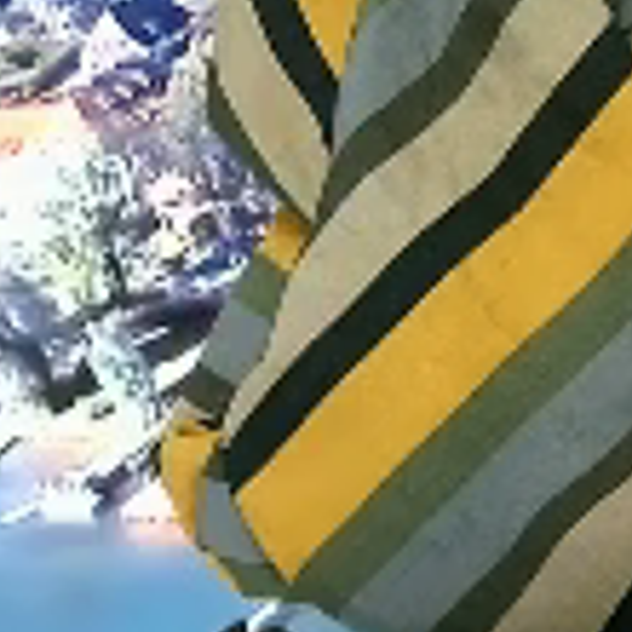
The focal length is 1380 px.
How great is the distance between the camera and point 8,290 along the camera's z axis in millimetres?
483

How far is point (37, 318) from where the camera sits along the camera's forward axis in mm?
480

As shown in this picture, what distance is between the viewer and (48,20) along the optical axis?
0.51m

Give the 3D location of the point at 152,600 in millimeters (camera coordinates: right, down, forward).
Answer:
(-53, 93, 444)

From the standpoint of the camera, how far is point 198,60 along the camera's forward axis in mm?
506

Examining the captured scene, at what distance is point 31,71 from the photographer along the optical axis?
506 millimetres

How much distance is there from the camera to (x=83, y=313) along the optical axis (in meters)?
0.48

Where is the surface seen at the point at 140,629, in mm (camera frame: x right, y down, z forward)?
(-57, 102, 442)

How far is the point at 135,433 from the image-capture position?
1.530ft

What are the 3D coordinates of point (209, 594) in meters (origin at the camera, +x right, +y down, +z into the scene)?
(-0.035, 0.091, 0.446)

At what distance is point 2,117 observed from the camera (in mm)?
501

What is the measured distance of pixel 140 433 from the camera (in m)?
0.47
